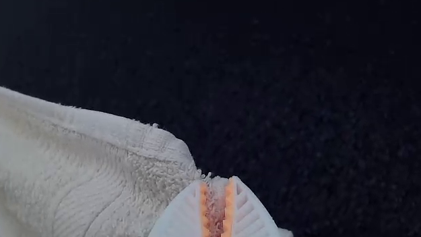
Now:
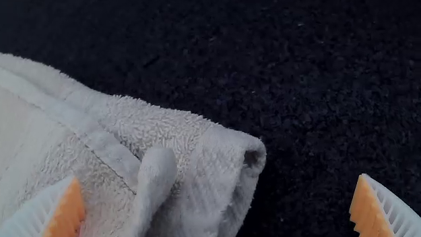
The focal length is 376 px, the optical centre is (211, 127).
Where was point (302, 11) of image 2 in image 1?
[319, 144]
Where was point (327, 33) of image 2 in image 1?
[335, 163]
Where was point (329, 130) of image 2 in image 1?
[329, 236]
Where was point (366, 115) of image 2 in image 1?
[355, 226]
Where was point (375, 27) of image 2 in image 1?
[371, 158]
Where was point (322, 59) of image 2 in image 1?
[329, 184]
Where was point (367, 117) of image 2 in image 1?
[355, 227]
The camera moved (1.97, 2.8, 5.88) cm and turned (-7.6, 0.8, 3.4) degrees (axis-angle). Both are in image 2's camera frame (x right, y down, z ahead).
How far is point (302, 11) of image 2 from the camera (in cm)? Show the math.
In image 1: (319, 144)
Lens distortion: too large to triangulate
Depth by eye ≈ 14.9 cm
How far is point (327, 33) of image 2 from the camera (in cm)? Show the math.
In image 1: (335, 163)
Lens distortion: too large to triangulate
Depth by eye ≈ 14.2 cm
